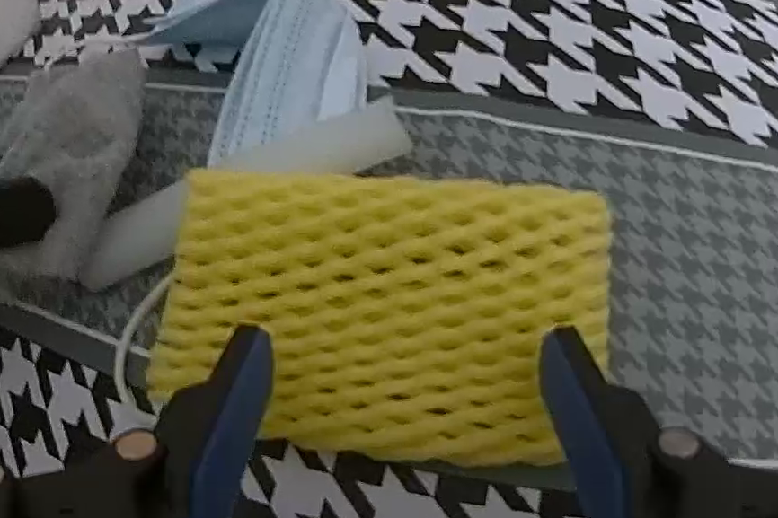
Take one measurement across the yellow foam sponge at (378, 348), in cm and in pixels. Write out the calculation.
True span ≈ 6.7 cm
Opposite edges: (371, 454), (390, 178)
Apparent span = √((390 - 371)² + (454 - 178)²) = 277 px
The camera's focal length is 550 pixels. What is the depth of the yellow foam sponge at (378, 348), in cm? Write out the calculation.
Depth = focal length × true span / apparent span = 550 × 6.7 / 277 = 13.3 cm
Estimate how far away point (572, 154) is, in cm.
17.4
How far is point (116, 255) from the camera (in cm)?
14.8
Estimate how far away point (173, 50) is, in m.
0.224
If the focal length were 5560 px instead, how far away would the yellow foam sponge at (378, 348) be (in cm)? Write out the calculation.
Depth = focal length × true span / apparent span = 5560 × 6.7 / 277 = 134.5 cm
